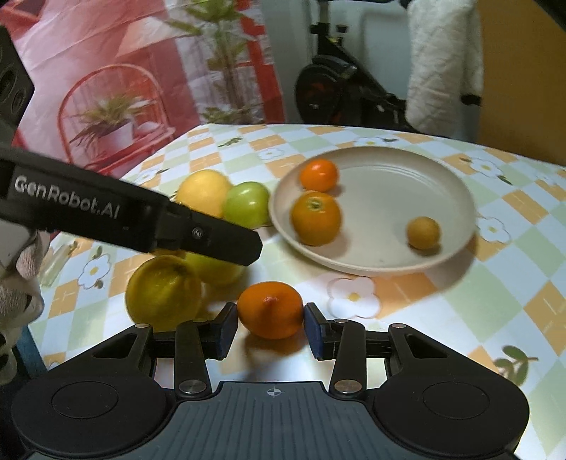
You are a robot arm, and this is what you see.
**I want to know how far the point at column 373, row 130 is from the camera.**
About 0.40 m.

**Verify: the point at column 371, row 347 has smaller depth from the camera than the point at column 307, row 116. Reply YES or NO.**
YES.

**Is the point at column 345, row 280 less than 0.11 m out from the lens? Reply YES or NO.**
NO.

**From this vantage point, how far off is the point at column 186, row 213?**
About 0.10 m.

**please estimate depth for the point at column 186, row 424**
About 0.04 m.

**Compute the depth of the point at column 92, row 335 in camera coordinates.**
About 0.20 m.

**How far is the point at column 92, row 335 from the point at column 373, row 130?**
About 0.49 m.

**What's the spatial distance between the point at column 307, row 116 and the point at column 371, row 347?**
About 1.47 m.

